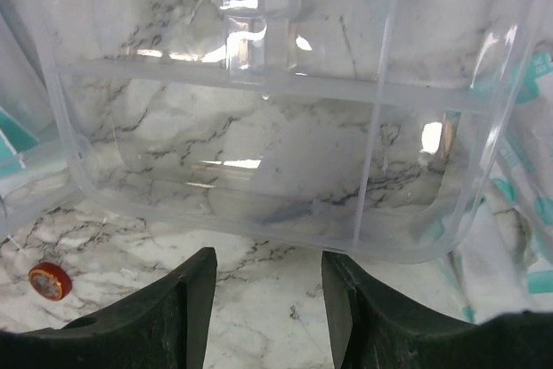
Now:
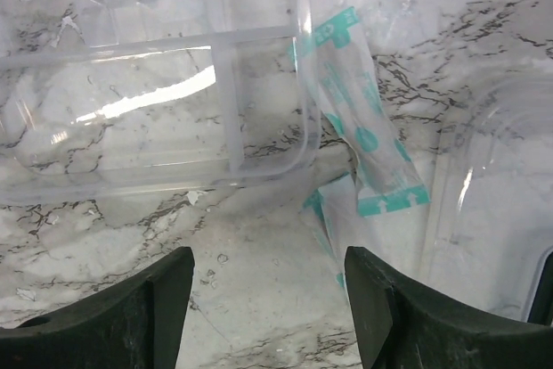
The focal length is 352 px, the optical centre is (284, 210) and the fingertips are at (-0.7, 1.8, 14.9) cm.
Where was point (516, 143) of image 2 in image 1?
out of view
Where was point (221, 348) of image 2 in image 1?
[314, 357]
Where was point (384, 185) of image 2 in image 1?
out of view
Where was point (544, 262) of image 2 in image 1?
out of view
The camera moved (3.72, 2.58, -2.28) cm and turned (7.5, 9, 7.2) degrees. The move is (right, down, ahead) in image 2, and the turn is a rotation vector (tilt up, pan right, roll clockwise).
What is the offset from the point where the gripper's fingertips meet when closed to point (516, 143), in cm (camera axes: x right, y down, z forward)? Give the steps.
In image 1: out of view, so can't triangulate
Depth by eye ~ 16.0 cm
Right of the camera ~ 10.7 cm
Down from the camera ~ -3.1 cm
Offset = (right, down, depth) - fingertips = (10.7, -3.1, 16.0) - (-0.7, 1.8, 14.9) = (11.4, -4.9, 1.1) cm
Between the fingers? no
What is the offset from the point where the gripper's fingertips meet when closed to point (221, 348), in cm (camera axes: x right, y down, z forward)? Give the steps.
In image 1: (314, 357)
Lens distortion: small
Corrected for the turn = (314, 357) rotated by (-7.5, -9, -7.2) degrees = (281, 412)
Parallax in y = 412 - 348 = 64 px
Pixels from centre = 412 - 210 = 202 px
Depth = (focal length * move down - pixels from centre * move ahead) / parallax = (352 * 2.58 - 202 * (-2.28)) / 64 = (908.16 - (-460.56)) / 64 = 1368.72 / 64 = 21.4 cm
Right of the camera = (x - centre x) * depth / focal length = (221 - 284) * 21.4 / 352 = -3.8 cm
Down from the camera = (y - centre y) * depth / focal length = (348 - 210) * 21.4 / 352 = 8.4 cm
Offset = (right, down, depth) - fingertips = (-3.8, 8.4, 21.4) - (-0.7, 1.8, 14.9) = (-3.1, 6.6, 6.5) cm
Between the fingers? no
